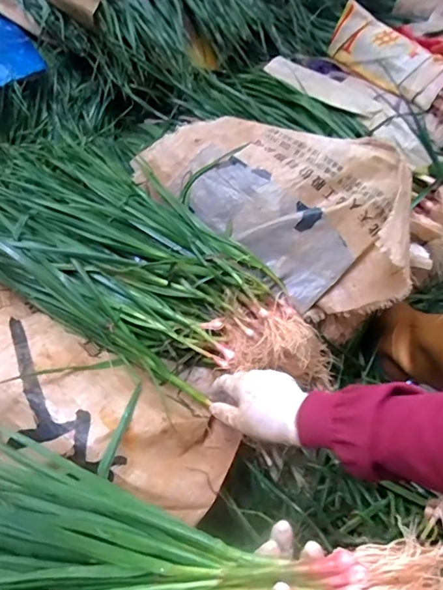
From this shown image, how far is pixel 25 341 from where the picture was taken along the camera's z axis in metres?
0.554

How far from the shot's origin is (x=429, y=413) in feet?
1.237

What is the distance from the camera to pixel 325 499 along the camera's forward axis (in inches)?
26.50

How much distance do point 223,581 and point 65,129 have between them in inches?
30.02

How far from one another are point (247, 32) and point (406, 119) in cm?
40.4

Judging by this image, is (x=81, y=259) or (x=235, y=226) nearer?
(x=81, y=259)

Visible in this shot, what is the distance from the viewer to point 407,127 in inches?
34.90

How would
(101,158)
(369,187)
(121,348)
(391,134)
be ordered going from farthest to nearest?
1. (391,134)
2. (101,158)
3. (369,187)
4. (121,348)

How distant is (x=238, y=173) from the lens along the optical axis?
0.702m

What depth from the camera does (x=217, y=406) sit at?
0.543 meters

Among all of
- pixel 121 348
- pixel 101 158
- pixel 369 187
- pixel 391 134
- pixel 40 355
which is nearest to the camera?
pixel 40 355

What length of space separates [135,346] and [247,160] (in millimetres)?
336

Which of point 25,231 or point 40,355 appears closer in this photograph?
point 40,355

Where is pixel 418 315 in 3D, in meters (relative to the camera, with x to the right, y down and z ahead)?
(0.332, 0.035, 0.758)

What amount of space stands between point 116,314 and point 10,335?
0.429 ft

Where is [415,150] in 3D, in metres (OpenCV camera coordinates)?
(0.384, -0.287, 0.892)

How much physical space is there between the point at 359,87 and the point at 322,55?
0.168 metres

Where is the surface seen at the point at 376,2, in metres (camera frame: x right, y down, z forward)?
(0.459, -0.868, 1.333)

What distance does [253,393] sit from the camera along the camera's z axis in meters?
0.508

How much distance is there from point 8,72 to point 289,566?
31.93 inches

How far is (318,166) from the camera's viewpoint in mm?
682

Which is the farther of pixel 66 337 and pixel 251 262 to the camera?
pixel 251 262

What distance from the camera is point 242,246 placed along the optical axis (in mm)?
688
